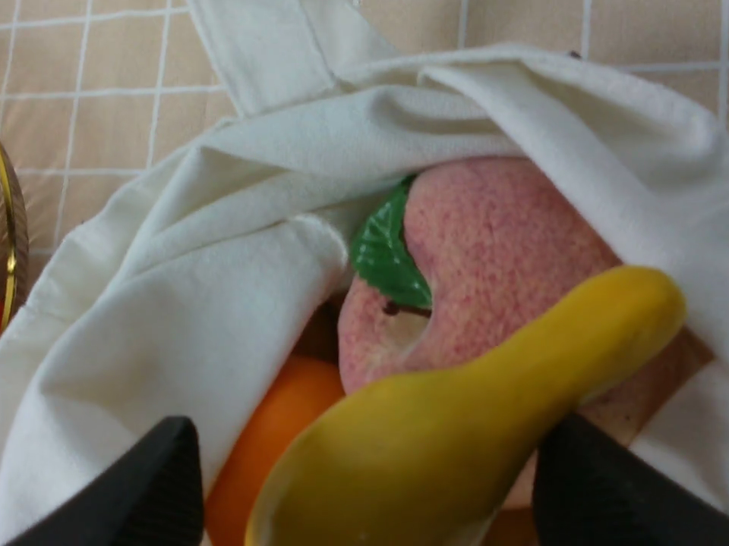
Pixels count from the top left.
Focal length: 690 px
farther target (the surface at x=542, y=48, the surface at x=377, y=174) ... The surface at x=542, y=48
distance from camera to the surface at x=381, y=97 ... 17 centimetres
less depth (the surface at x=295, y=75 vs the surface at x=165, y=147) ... The surface at x=295, y=75
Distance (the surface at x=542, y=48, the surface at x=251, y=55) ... 14 centimetres
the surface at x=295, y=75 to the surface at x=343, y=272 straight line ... 6 centimetres
